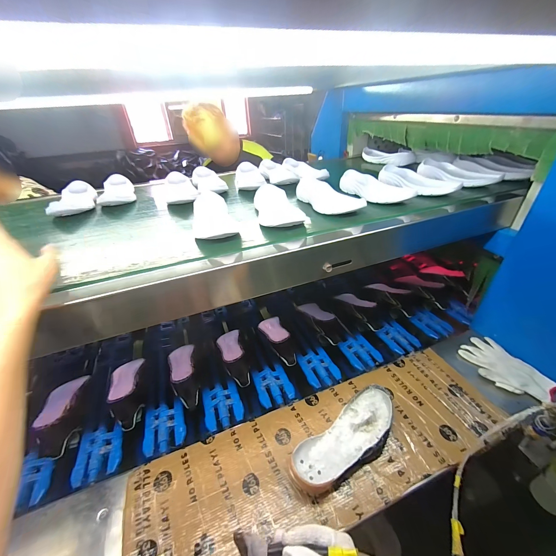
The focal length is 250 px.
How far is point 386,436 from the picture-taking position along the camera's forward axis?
1.670 ft

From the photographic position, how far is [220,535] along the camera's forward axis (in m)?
0.426

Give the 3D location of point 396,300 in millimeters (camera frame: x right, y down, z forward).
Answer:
(400, 74, 859)

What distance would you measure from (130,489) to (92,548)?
8.3 centimetres

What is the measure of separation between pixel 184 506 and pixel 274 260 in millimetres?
756

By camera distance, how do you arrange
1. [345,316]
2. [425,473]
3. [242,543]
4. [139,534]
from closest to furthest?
[242,543], [139,534], [425,473], [345,316]

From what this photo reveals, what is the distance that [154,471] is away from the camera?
0.508m

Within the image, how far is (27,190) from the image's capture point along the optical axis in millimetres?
1048

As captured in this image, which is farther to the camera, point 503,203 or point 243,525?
point 503,203

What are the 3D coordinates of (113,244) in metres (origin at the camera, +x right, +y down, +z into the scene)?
(-0.324, -0.065, 0.502)

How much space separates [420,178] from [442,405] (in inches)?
22.63

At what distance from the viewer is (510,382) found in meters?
0.600

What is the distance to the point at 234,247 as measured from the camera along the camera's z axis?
516 mm

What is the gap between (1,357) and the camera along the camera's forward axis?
271 mm

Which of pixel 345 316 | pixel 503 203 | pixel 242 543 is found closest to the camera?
pixel 242 543

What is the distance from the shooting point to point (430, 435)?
0.536 m

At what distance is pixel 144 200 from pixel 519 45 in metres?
0.933

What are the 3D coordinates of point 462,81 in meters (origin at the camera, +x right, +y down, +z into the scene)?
(0.473, -0.505, 0.652)

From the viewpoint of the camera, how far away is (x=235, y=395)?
677 millimetres

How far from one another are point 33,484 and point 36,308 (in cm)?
51.9

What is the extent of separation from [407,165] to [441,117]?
209 mm

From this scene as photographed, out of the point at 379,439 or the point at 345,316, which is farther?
the point at 345,316
